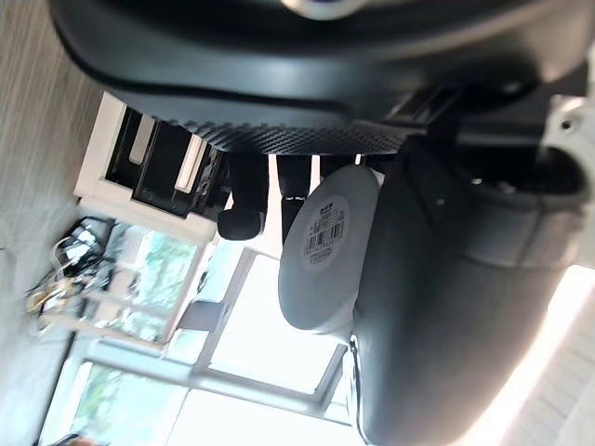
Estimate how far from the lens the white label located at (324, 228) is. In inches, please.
3.8 inches
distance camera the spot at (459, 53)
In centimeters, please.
4.0 centimeters
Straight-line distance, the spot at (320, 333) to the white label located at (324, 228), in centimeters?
3.5 centimeters
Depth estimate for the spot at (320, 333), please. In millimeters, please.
86 millimeters
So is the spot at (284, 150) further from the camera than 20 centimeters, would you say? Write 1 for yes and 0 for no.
0
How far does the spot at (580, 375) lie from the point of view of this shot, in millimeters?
1411 millimeters
